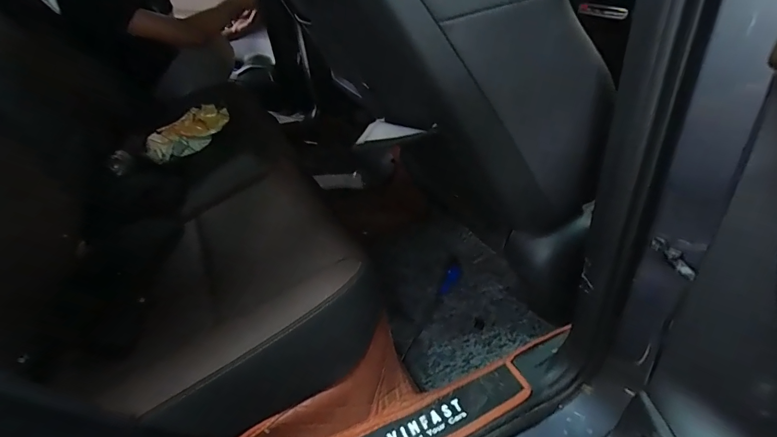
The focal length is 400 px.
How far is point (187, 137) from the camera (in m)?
0.940
